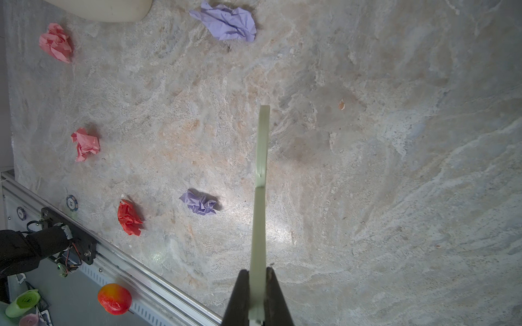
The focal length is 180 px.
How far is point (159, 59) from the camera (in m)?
0.310
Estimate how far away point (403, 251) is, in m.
0.238
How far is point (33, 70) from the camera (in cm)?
42.3
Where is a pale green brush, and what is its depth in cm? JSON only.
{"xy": [258, 258], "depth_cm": 8.7}
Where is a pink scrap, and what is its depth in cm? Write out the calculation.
Position in the image: (87, 145)
Endpoints: (77, 145), (98, 141)
Apparent size = sqrt((98 - 77)^2 + (145 - 141)^2) = 21 px
Real size: about 4.4 cm
Distance = focal length * real size / apparent size = 180 * 4.4 / 21 = 37.7 cm
